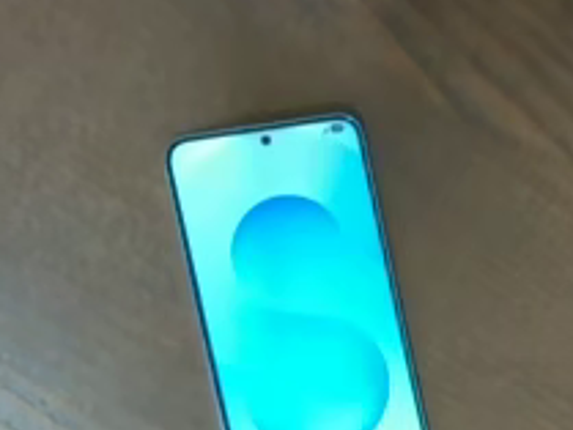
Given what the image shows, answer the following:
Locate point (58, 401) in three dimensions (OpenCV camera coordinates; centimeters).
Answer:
(-7.1, 6.1, 31.5)

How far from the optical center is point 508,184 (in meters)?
0.351

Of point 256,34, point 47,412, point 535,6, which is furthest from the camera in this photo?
point 535,6

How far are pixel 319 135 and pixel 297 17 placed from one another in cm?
4.7

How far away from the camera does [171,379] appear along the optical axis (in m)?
0.322

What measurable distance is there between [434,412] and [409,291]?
0.155 feet

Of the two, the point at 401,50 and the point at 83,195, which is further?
the point at 401,50

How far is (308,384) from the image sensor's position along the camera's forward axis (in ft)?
1.048

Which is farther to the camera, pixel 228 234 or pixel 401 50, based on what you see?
pixel 401 50

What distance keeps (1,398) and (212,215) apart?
0.088 metres

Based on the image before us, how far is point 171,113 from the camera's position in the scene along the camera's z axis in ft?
1.087

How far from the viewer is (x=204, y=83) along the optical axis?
0.335 m

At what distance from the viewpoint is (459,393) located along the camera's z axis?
0.338m

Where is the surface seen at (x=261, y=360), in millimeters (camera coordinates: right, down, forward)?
(-7, 50, 318)

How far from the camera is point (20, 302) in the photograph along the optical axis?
31.7 cm

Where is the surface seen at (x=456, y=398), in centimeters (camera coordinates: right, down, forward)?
(6.5, 7.1, 33.8)

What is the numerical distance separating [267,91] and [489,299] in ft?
0.377

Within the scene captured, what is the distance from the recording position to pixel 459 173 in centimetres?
34.8

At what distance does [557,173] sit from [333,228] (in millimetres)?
100

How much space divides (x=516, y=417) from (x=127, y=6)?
0.207 meters

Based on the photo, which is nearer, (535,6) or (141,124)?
(141,124)

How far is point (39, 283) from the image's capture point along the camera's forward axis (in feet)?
1.045

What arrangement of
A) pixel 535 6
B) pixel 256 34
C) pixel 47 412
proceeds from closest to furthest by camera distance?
pixel 47 412 → pixel 256 34 → pixel 535 6
